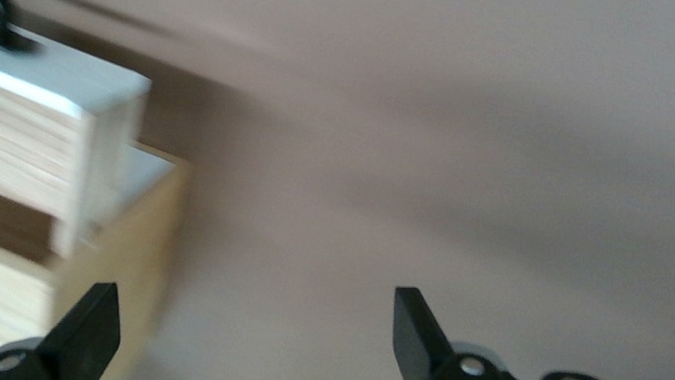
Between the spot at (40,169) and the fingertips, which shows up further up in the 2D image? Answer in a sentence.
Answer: In the 2D image, the spot at (40,169) appears further up.
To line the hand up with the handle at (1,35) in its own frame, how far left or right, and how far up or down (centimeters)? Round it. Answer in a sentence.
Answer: Aligning the claw with the handle at (1,35) in the gripper's own frame takes 17 centimeters left and 10 centimeters up.
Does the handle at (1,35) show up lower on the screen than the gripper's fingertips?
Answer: No.
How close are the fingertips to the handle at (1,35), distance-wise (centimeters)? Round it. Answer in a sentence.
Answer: The distance separating the handle at (1,35) from the fingertips is 25 centimeters.
